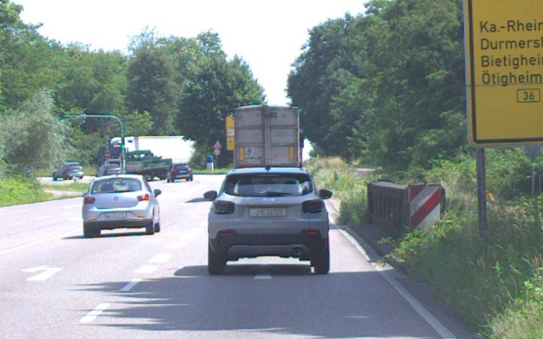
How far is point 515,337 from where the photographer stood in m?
19.6

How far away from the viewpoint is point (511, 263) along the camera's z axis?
82.2 ft

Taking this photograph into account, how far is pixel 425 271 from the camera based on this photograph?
32.3 m

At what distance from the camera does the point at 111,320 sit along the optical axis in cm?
2342

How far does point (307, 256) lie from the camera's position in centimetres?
3221

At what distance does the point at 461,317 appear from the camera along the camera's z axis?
77.5 feet

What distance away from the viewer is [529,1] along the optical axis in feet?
97.5

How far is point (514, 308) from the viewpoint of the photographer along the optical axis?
20.5 metres

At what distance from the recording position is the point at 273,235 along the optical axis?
32.1m

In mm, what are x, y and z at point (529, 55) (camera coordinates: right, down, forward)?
(3326, -1463, 29681)
